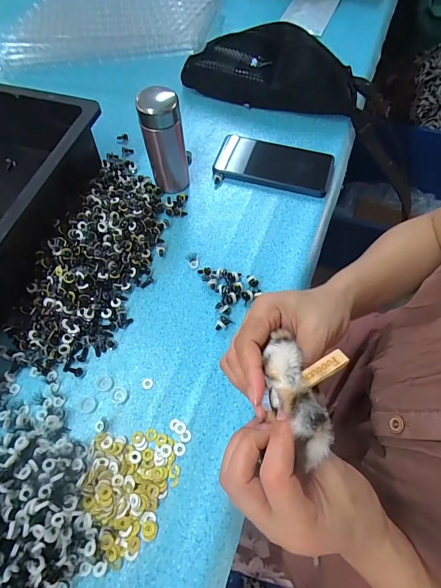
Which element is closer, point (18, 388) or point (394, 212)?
point (18, 388)

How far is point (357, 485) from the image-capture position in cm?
22.0

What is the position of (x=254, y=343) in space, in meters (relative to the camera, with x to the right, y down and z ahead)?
(0.025, 0.035, 0.239)

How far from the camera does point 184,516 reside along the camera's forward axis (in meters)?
0.303

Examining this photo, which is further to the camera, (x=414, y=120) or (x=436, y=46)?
(x=414, y=120)

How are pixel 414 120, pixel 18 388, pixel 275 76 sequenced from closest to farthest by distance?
1. pixel 18 388
2. pixel 275 76
3. pixel 414 120

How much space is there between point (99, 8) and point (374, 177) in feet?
3.687

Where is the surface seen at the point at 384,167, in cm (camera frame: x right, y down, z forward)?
(65.2, -50.6, 131.8)

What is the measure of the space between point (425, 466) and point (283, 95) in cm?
53.0

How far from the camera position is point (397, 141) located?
1282 millimetres

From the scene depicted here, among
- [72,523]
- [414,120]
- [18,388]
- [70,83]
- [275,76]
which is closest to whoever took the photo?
[72,523]

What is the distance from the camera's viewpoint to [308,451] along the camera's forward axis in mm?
200

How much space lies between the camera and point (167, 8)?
0.573 metres

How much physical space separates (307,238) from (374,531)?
0.320 metres

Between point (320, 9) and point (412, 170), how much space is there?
2.633 feet

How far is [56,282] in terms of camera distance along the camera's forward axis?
383 millimetres

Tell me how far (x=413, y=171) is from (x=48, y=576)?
61.22 inches

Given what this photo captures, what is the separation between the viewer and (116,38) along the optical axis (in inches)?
20.90

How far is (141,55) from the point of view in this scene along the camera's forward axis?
0.536 meters

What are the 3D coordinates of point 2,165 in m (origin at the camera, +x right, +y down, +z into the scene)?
(-0.322, -0.191, 0.489)

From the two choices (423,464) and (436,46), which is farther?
(436,46)

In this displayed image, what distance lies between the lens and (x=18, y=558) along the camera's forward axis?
0.283 metres

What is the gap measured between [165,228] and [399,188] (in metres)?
1.256
